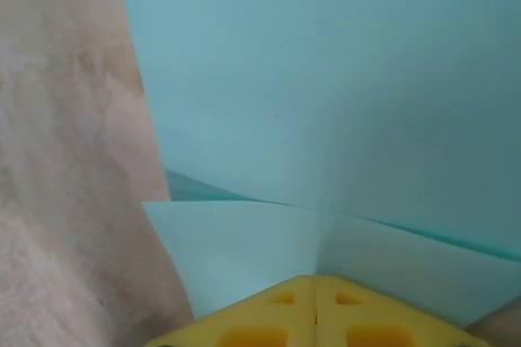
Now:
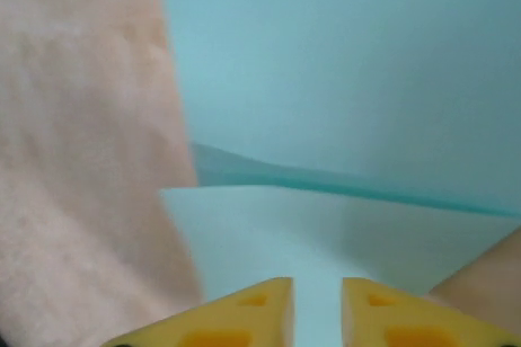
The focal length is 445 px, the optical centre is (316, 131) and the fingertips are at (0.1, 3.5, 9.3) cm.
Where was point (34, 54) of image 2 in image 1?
[4, 86]
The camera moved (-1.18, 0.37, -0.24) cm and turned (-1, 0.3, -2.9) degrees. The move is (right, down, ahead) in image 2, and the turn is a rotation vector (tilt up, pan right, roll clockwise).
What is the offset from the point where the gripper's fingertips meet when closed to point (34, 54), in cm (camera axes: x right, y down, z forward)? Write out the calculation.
Match in image 1: (4, 86)
Lens distortion: small
Corrected for the turn = (4, 86) rotated by (1, -0.3, 2.9) degrees = (3, 62)
Shift in x = 3 - 34 = -31 px
Pixels from centre = 3 - 316 = -313 px
Depth = (focal length * move right - pixels from centre * move ahead) / shift = (445 * (-1.18) - (-313) * (-0.24)) / (-31) = (-525.1 - 75.12) / (-31) = -600.22 / (-31) = 19.4 cm
Right of the camera = (x - centre x) * depth / focal length = (34 - 316) * 19.4 / 445 = -12.3 cm
Down from the camera = (y - centre y) * depth / focal length = (54 - 131) * 19.4 / 445 = -3.4 cm
From the fingertips = (right, down, depth) - fingertips = (-12.3, -3.4, 19.4) - (0.1, 3.5, 9.3) = (-12.4, -6.9, 10.1) cm
Would the fingertips close on that exact spot? no
